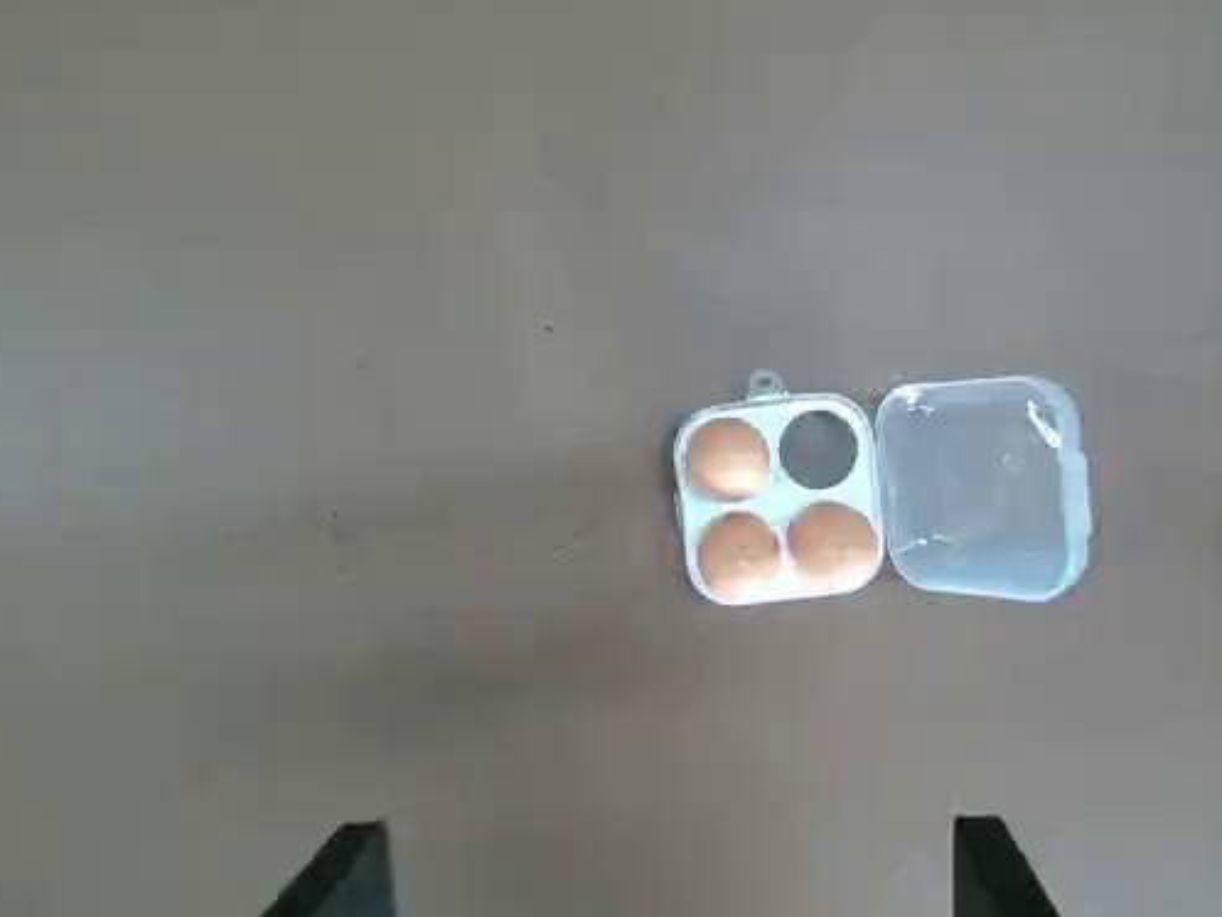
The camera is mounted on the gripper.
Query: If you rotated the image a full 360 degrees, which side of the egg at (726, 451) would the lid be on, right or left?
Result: Right
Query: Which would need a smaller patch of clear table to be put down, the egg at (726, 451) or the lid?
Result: The egg
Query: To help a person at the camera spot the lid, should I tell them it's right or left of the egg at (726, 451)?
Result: Right
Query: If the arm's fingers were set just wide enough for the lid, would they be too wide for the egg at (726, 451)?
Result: Yes
